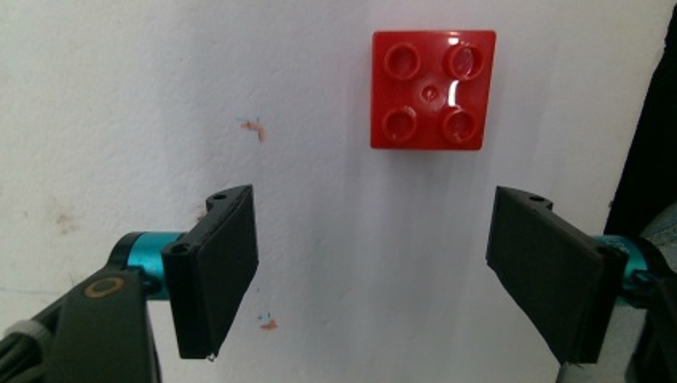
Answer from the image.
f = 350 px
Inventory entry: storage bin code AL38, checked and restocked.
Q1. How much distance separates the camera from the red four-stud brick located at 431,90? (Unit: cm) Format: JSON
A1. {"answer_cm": 9.1}

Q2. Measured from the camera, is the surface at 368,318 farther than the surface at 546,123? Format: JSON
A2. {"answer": true}

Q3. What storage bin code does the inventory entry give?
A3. AL38

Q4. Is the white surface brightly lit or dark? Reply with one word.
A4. Bright

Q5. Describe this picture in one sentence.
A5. A red toy brick with four studs lies on a marked white surface, with the two black jaws of a gripper open in the foreground.

